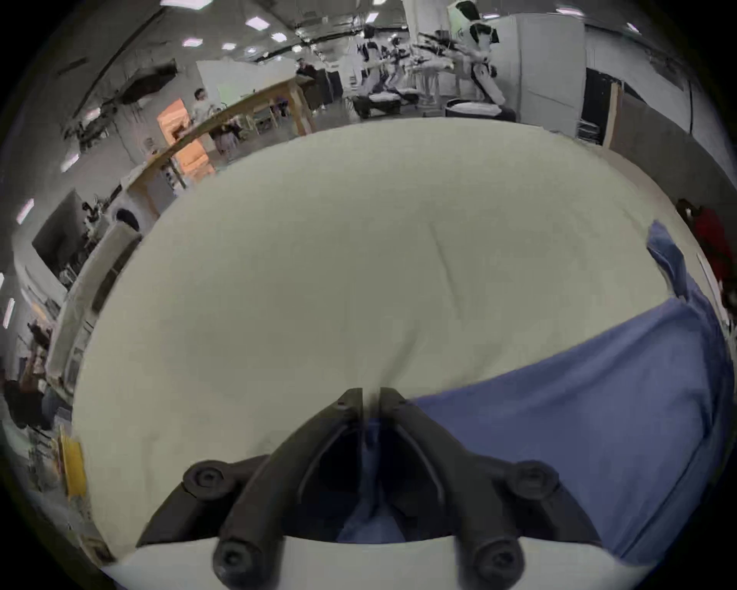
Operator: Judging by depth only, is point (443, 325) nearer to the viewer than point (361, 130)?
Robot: yes
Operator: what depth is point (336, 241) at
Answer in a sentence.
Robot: Looking through the camera, point (336, 241) is about 0.212 m away.
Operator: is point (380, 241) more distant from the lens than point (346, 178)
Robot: no
